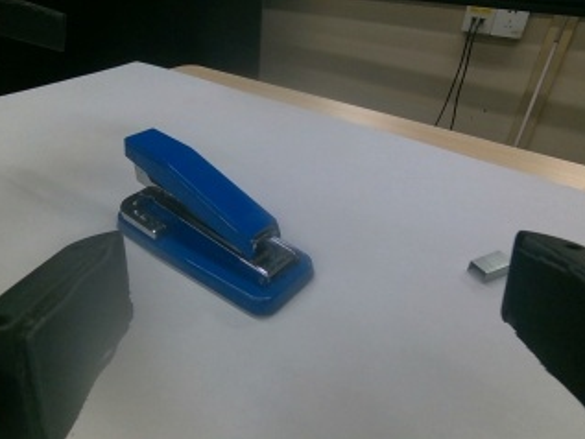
Is point x=96, y=111 nearer the camera than point x=453, y=299 is?
=> nope
Estimate, in the real 3D scene, the distance from point x=255, y=281 to point x=502, y=93. In m, please. Tell me briefly.
=> A straight line from point x=255, y=281 to point x=502, y=93 would be 1.385 m long.
How far does point x=255, y=281 lie from the point of view of this shot, in m? Tell me briefly.
=> Relative to the camera, point x=255, y=281 sits at a depth of 0.210 m.
Quick one: depth of point x=430, y=373, in m? Tell me briefly.
=> Seen from the camera, point x=430, y=373 lies at a depth of 0.186 m.
